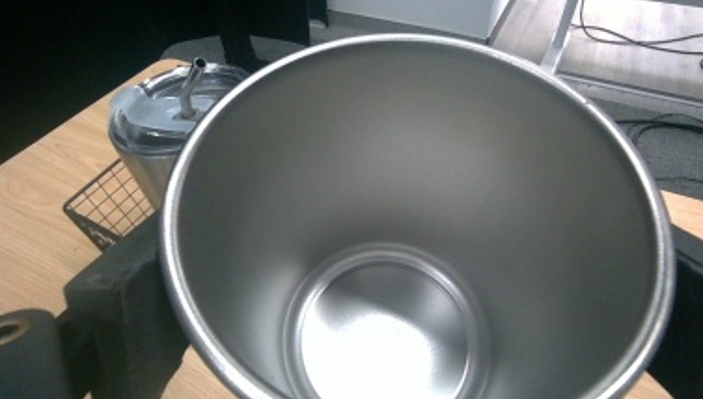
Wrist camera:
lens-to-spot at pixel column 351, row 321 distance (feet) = 0.4
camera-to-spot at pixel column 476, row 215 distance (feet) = 0.3
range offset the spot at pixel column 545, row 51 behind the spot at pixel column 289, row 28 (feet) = 0.9
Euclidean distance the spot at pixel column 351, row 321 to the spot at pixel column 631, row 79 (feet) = 6.1
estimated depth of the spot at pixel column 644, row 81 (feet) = 5.0
